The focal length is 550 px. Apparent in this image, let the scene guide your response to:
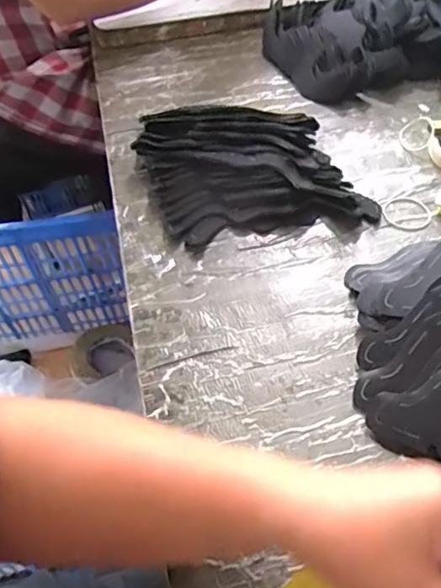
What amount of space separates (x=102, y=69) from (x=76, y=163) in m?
0.27

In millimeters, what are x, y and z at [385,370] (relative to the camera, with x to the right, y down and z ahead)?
(131, 60, 433)

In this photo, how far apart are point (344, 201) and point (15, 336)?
0.68m

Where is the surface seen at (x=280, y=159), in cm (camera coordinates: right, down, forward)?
(6.5, -14.6, 58.1)

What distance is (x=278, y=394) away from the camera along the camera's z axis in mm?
451

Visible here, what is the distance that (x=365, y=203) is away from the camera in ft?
1.82

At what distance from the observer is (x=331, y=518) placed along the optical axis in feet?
0.94

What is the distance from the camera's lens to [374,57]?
65.8 cm

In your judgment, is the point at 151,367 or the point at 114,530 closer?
the point at 114,530

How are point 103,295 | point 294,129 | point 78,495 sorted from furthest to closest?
point 103,295 → point 294,129 → point 78,495

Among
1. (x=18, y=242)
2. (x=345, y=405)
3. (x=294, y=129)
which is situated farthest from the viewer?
(x=18, y=242)

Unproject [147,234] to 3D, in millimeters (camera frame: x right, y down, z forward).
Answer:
(-73, -62, 567)

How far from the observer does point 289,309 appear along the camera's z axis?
50.1 cm

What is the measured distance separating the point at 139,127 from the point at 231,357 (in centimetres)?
33.8

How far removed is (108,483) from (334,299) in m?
0.26

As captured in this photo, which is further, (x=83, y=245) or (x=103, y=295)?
(x=103, y=295)

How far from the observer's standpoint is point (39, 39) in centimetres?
82.5

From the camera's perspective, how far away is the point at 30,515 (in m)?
0.35

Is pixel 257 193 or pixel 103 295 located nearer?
pixel 257 193

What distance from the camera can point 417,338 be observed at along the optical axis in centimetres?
42.7

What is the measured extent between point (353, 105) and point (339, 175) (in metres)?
0.17

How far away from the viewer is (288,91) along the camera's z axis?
0.71m

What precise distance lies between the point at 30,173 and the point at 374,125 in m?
0.66
